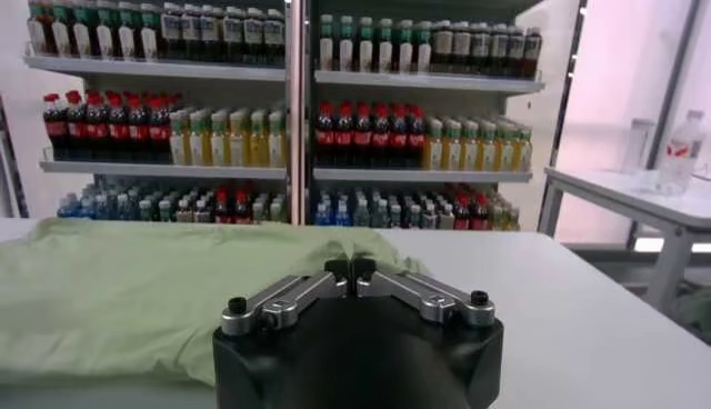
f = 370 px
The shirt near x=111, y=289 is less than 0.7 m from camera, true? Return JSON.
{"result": true}
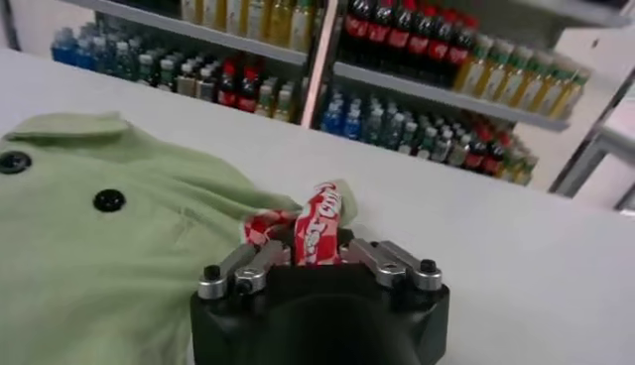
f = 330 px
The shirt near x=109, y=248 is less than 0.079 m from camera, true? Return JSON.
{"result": false}
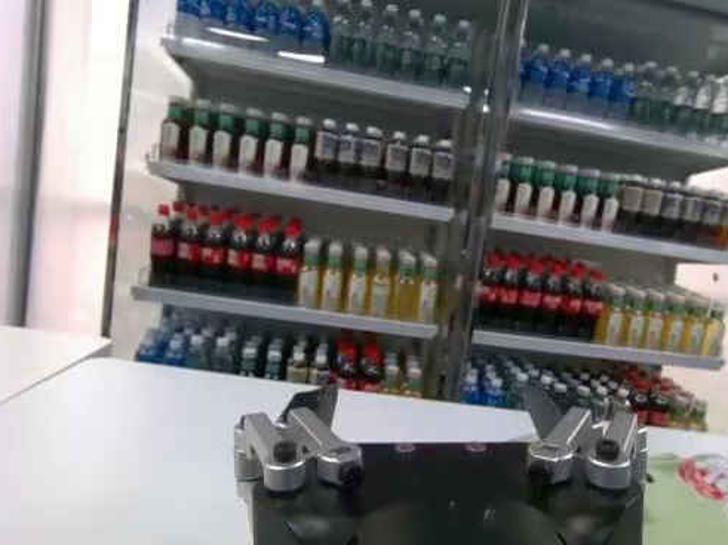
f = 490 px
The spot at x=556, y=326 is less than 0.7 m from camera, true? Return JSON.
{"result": false}
